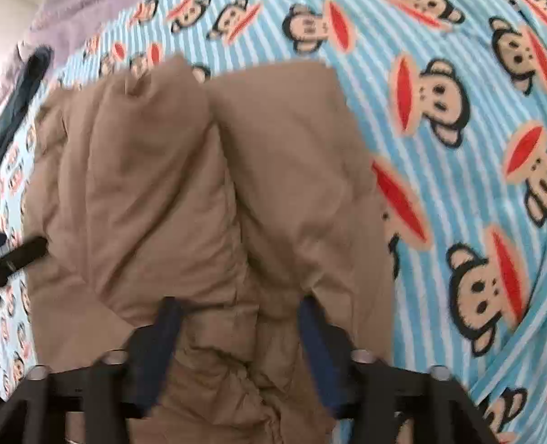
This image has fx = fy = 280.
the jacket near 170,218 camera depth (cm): 11.3
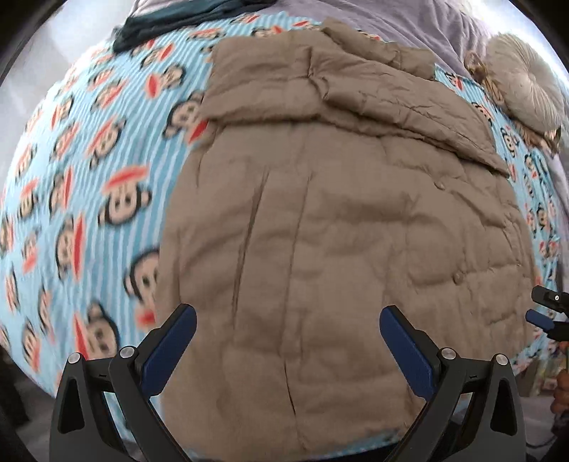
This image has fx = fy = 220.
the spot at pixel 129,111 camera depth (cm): 21.1
